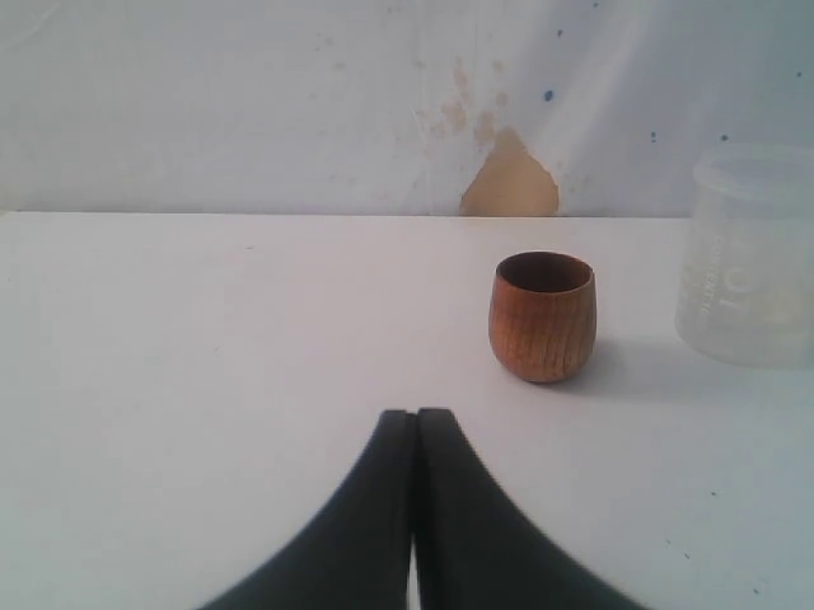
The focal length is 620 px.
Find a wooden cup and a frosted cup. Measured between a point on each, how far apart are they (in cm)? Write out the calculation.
Wooden cup: pixel (552, 280), depth ≈ 46.5 cm
Frosted cup: pixel (747, 273), depth ≈ 43.9 cm
Offset in the image plane ≈ 12.8 cm
Depth offset = 46.5 - 43.9 = 2.6 cm
Straight-line distance = √(offset in the image plane² + depth offset²) = √(12.8² + 2.6²) = 13.1 cm
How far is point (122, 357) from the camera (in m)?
0.499
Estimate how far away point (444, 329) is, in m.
0.521
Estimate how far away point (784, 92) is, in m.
0.636
